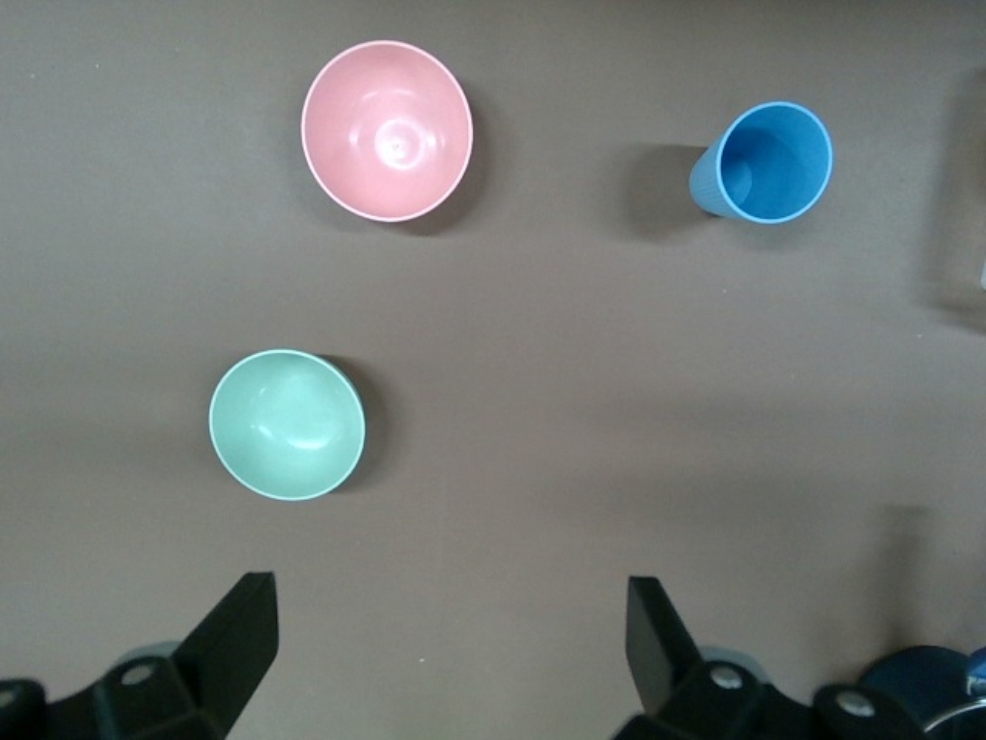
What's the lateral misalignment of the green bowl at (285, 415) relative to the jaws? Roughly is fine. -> Something like 19 cm to the left.
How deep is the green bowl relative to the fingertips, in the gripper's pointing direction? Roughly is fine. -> Something like 40 cm.
